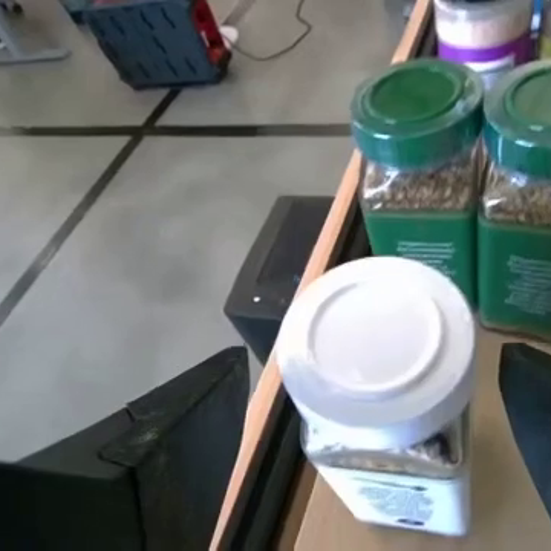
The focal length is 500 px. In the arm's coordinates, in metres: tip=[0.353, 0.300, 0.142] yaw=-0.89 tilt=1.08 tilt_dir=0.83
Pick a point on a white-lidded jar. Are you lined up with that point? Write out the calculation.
White-lidded jar: at (378, 389)
Where the gripper would land if lowered vertically: (377, 366)
Offset right in the image: about 0.001 m
Offset up in the image: about -0.010 m
Image right, in the arm's axes = (cos(yaw), sin(yaw)) = (cos(-0.89), sin(-0.89)) = (0.629, -0.777)
Image up, in the arm's axes = (-sin(yaw), cos(yaw)) = (0.777, 0.629)
Move = offset right * image right + offset up * image up = 0.001 * (0.629, -0.777) + (-0.010) * (0.777, 0.629) = (-0.007, -0.007) m
New position = tip + move = (0.353, 0.300) + (-0.007, -0.007) = (0.346, 0.293) m
Length of the move = sqrt((-0.007)^2 + (-0.007)^2) = 0.010 m
Lined up (within 0.02 m)? 0.010 < 0.02, so yes
